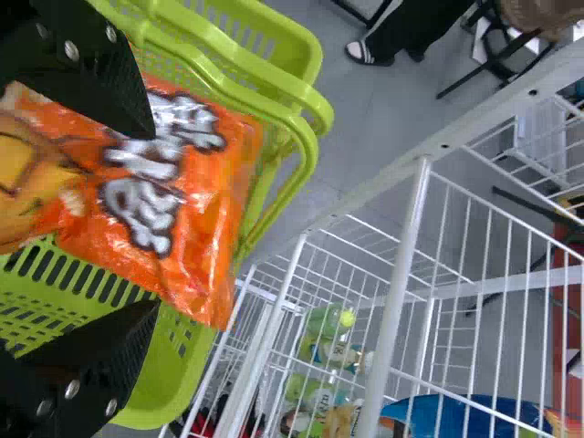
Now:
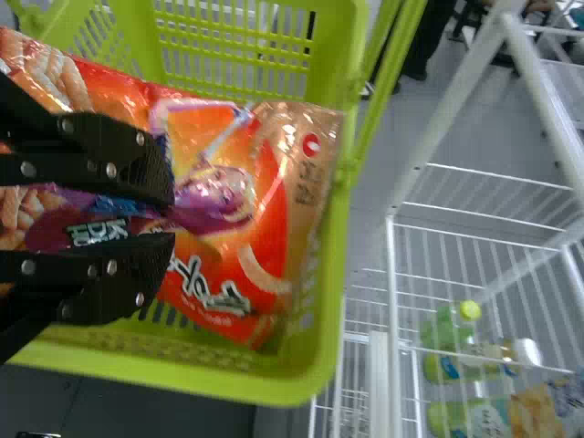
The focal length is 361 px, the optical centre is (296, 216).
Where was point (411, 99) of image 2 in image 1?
[399, 77]
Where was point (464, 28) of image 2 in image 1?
[481, 20]
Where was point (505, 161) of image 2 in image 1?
[454, 170]
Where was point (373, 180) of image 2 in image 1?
[332, 148]
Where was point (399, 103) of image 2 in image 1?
[386, 78]
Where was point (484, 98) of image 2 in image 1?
[465, 101]
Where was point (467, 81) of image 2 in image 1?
[386, 182]
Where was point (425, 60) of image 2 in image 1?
[428, 43]
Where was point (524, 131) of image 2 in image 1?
[483, 147]
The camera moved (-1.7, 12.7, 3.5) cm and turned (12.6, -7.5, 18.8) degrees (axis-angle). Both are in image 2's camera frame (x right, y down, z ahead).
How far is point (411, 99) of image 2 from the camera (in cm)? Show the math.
In image 1: (399, 77)
Lens distortion: small
Without the rotation = (399, 77) rotated by (-12.6, 7.5, -18.8) degrees = (406, 126)
Shift in y = 126 - 99 = 27 px
Pixels from centre = 126 - 216 = -90 px
Depth = (focal length × move down - pixels from centre × move ahead) / shift = (361 × 12.7 - (-90) × 3.5) / 27 = (4584.7 - (-315)) / 27 = 4899.7 / 27 = 181.5 cm
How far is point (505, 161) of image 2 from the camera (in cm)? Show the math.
In image 1: (454, 170)
Lens distortion: small
Without the rotation = (454, 170) rotated by (-12.6, 7.5, -18.8) degrees = (498, 189)
Shift in y = 189 - 161 = 28 px
Pixels from centre = 189 - 216 = -27 px
Depth = (focal length × move down - pixels from centre × move ahead) / shift = (361 × 12.7 - (-27) × 3.5) / 28 = (4584.7 - (-94.5)) / 28 = 4679.2 / 28 = 167.1 cm
